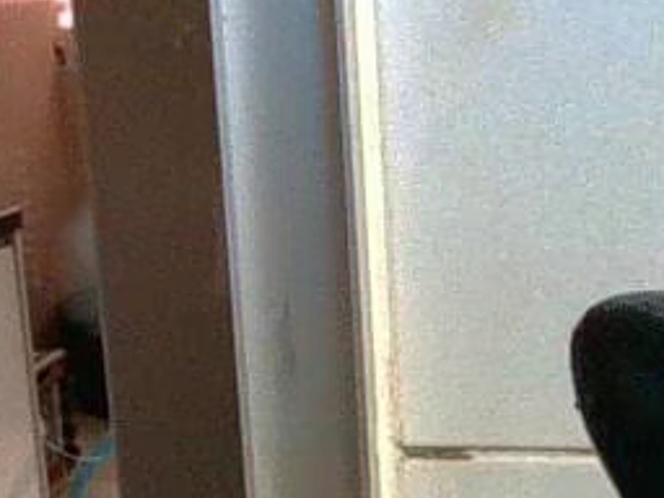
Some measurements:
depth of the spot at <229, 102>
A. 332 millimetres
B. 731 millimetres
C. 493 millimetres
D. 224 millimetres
A.
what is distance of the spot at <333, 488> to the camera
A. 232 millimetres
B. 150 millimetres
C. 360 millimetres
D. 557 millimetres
C.
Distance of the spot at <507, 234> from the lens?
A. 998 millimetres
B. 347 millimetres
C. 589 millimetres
B.
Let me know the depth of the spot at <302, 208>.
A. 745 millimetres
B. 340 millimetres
B.
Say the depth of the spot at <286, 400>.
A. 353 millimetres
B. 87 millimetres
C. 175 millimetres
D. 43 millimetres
A.
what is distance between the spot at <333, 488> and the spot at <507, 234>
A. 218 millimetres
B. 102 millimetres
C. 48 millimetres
B.
